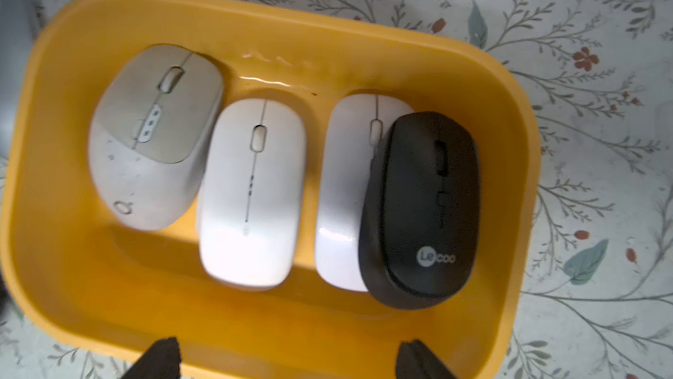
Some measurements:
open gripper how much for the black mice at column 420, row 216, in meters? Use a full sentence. The black mice at column 420, row 216 measures 0.059 meters across.
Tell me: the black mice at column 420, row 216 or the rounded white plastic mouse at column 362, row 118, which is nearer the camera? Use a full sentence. Of the black mice at column 420, row 216 and the rounded white plastic mouse at column 362, row 118, the one in front from the camera's view is the black mice.
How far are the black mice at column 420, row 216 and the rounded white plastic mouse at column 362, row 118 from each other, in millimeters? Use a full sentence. The distance separating the black mice at column 420, row 216 and the rounded white plastic mouse at column 362, row 118 is roughly 64 millimeters.
